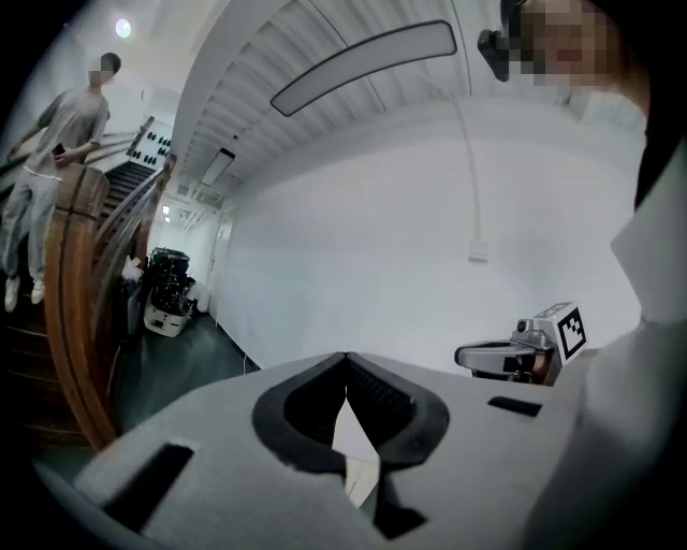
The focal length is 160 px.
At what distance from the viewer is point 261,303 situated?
147.8cm

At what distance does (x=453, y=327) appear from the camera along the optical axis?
0.638 meters

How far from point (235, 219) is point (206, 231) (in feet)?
7.975

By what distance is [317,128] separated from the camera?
52.20 inches

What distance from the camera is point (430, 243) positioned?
75.0cm

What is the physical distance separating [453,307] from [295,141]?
2.179 meters

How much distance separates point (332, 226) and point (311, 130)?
1224 millimetres

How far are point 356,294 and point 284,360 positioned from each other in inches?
33.60

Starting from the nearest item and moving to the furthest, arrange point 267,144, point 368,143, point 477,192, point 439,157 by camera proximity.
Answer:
point 477,192
point 439,157
point 368,143
point 267,144

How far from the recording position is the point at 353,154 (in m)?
1.114

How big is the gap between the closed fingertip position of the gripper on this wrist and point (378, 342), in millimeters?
795

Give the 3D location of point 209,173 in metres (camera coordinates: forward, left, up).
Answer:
(1.704, 1.932, 1.443)

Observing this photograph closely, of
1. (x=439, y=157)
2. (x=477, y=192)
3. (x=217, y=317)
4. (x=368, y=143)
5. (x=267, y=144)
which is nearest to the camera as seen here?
(x=477, y=192)

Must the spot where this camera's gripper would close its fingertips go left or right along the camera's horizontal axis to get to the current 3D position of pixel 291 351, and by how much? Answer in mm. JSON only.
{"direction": "left", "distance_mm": 423}

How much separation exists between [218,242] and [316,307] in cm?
291.3

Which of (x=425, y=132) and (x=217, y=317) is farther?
(x=217, y=317)

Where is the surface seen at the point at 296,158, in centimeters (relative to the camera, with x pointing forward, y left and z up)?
(156.0, 53.5, 129.8)

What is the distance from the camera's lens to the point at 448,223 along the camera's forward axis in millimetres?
713

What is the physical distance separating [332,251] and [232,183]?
2854 millimetres

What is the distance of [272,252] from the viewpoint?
4.871ft

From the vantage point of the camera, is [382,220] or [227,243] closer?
[382,220]

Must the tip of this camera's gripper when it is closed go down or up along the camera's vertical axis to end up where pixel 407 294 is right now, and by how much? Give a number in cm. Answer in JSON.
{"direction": "down", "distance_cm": 5.3}

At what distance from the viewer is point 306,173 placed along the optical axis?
1398 mm

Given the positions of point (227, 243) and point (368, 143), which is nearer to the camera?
point (368, 143)

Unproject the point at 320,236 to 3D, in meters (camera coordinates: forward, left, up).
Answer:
(1.161, 0.175, 0.270)

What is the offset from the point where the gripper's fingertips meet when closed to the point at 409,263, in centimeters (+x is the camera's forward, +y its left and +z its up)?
(68.7, -32.6, 10.5)

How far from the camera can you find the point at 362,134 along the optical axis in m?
1.101
